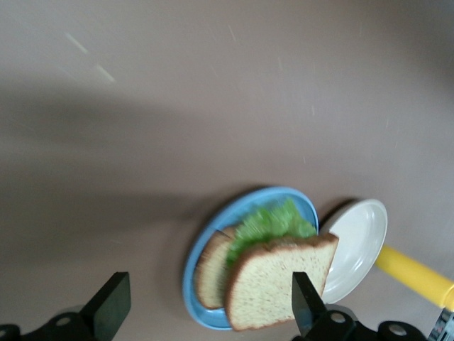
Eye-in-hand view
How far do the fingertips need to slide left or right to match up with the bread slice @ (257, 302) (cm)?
Roughly 4.2 centimeters to the right for the bread slice @ (257, 302).
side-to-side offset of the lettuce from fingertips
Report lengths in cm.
For the lettuce: 5.0 centimeters to the right.
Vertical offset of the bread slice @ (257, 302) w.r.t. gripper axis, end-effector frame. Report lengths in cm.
9.3 centimeters down in the tool frame.
